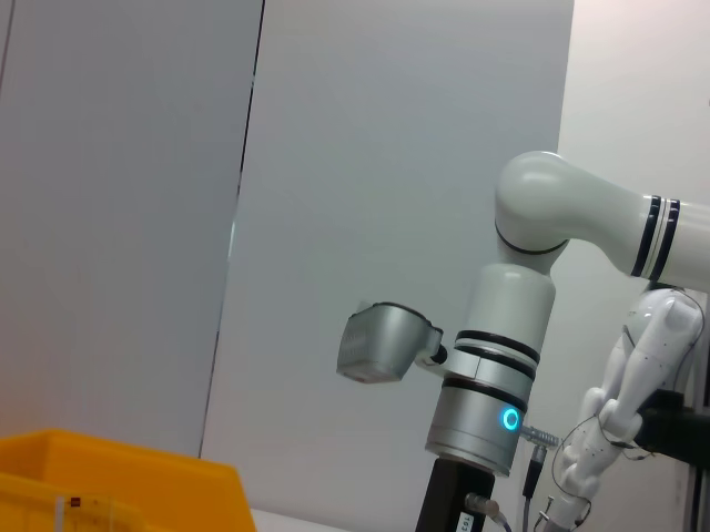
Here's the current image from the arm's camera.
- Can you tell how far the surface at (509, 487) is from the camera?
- approx. 78.9 centimetres
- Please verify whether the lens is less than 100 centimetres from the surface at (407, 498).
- yes
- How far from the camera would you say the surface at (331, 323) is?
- approx. 85.5 centimetres
